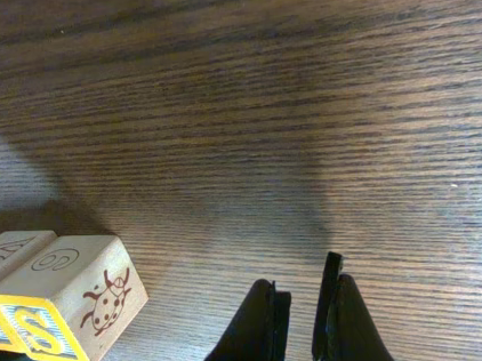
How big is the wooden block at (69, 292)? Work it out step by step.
Real span ≈ 4.1 cm
Edge pixels: (40, 253), (110, 346)
Span in the image = √((110 − 40)² + (346 − 253)²) = 116 px
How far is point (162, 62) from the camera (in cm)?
9.6
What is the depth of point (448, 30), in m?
0.074
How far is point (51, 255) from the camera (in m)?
0.129
